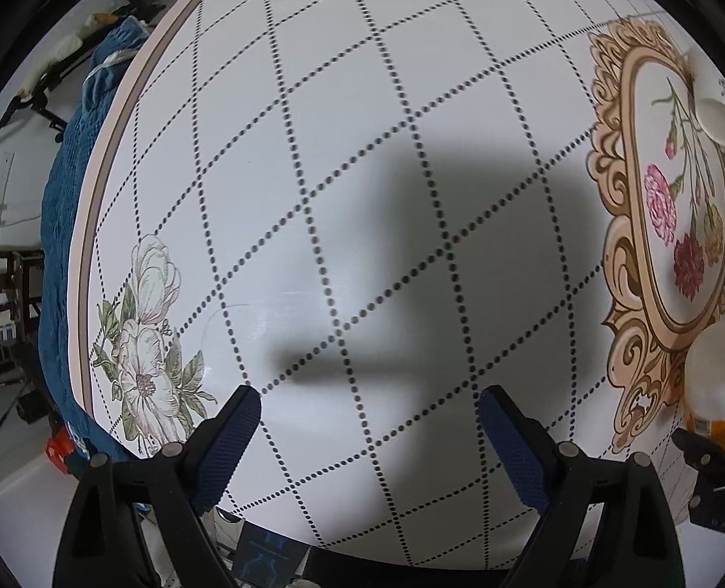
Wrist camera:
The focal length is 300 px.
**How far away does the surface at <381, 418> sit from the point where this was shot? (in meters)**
0.211 meters

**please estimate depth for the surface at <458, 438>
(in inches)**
8.1 inches

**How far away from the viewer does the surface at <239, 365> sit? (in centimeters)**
22.1 centimeters

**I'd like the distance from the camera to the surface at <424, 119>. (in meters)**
0.184 meters

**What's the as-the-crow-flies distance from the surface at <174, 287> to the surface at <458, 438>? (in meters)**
0.271 meters

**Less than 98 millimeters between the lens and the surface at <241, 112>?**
no

